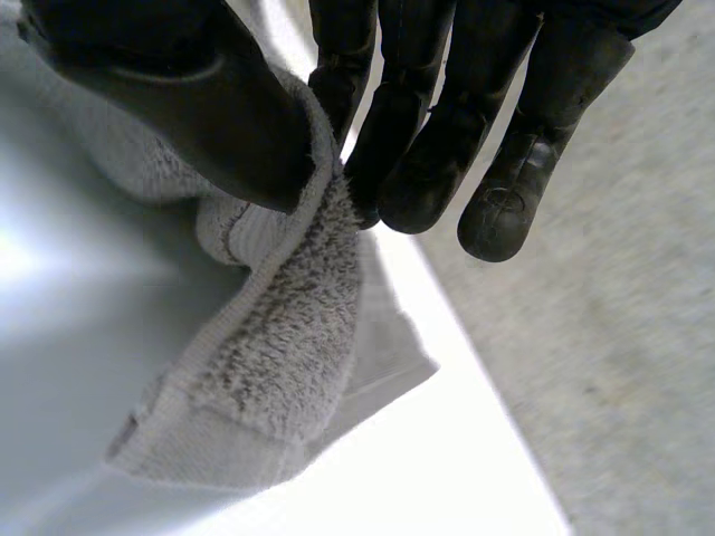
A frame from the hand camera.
In this image, the depth of pixel (532, 436) is roughly 574 millimeters.
Comparing pixel (558, 504) with pixel (686, 218), the object at greater depth is pixel (558, 504).
The distance between the lens and pixel (638, 259) is 507 millimeters.
